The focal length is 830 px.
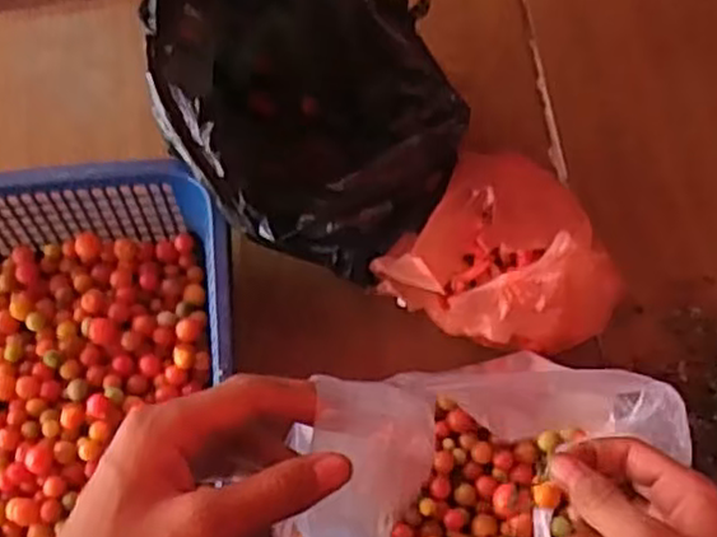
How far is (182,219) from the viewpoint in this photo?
2.168 feet

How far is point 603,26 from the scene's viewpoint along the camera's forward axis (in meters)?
0.751

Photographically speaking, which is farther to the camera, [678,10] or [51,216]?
[678,10]

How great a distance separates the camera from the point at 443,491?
595 mm

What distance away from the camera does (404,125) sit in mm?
629

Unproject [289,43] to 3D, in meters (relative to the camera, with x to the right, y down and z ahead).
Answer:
(-0.058, -0.189, 0.705)

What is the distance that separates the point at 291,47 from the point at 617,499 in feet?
1.536

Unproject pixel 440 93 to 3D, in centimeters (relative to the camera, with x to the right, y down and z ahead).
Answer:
(5.9, -12.8, 61.8)

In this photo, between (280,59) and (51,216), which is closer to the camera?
(51,216)

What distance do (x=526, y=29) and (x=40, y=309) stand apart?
483 millimetres

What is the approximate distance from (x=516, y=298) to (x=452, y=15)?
1.181ft

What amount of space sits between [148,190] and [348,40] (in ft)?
0.677

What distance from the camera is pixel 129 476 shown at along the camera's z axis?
0.945 feet

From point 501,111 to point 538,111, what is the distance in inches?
1.23

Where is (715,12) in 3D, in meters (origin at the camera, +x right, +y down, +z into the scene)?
(0.314, -0.226, 0.755)

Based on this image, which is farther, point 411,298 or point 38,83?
point 38,83

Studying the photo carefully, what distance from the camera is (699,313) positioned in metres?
0.658

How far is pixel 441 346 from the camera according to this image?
674 mm

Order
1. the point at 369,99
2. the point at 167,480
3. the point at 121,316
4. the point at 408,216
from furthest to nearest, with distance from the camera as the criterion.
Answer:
the point at 369,99 > the point at 121,316 > the point at 408,216 > the point at 167,480

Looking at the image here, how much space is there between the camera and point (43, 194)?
0.631 metres

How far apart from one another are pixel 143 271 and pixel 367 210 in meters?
0.212

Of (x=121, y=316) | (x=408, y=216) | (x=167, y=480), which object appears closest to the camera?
(x=167, y=480)

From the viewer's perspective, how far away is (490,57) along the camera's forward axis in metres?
0.754
